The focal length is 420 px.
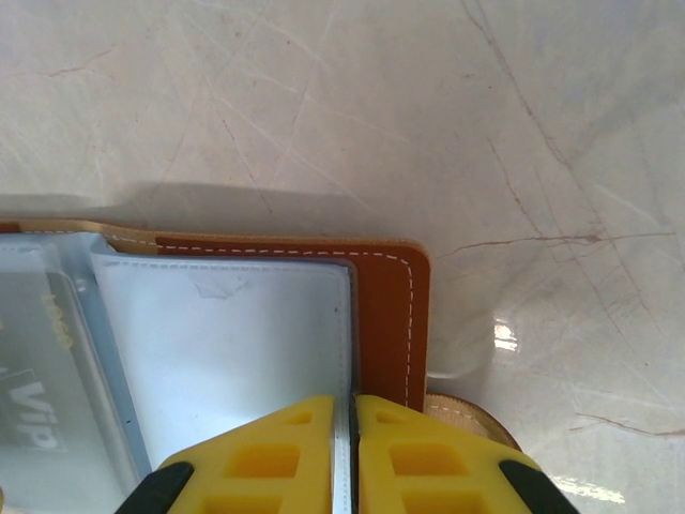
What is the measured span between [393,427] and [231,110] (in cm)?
6.9

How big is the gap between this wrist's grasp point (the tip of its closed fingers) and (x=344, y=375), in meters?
0.009

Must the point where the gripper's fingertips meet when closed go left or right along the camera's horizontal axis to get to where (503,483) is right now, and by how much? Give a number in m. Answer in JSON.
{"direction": "right", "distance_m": 0.021}

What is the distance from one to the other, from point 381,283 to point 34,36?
90mm

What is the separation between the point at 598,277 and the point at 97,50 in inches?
4.50

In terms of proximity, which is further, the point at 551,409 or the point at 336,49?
the point at 551,409

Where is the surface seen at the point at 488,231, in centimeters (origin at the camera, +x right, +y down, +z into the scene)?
(3.1, -0.5, 8.7)

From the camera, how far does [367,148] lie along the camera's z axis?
0.085m

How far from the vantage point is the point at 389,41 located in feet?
0.252

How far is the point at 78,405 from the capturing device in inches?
4.43

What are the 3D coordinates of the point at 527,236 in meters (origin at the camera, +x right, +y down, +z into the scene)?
(0.039, -0.005, 0.085)

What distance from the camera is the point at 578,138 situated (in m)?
0.077

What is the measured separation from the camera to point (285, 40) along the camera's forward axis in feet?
0.262

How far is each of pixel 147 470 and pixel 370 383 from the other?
0.077 m

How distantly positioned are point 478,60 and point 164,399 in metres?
0.105

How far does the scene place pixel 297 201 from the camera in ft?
0.301

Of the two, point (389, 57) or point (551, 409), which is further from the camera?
point (551, 409)

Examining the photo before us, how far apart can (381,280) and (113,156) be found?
0.067 m

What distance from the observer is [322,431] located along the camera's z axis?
72 mm

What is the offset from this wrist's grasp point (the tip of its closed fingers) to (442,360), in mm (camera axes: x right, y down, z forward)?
(24, -11, 7)

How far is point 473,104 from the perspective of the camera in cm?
7.8

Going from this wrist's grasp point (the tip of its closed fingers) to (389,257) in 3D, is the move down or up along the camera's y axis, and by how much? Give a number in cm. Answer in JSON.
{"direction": "up", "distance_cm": 3.5}

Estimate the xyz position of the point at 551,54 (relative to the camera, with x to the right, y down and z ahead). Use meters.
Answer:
(0.037, -0.036, 0.073)

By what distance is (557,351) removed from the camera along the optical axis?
0.308 feet
